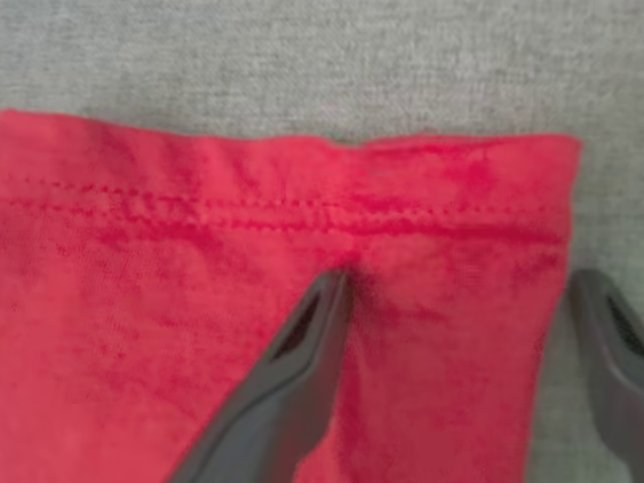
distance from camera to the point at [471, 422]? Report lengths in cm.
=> I'd estimate 8.6 cm.
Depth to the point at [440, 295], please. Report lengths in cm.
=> Maybe 9.2 cm.
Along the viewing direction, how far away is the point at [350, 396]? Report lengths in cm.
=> Depth: 9.7 cm.
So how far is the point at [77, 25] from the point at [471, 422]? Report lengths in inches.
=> Around 4.6 in.
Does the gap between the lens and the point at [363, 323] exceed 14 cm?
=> Nope.
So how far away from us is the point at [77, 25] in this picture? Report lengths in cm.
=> 13.5 cm from the camera.
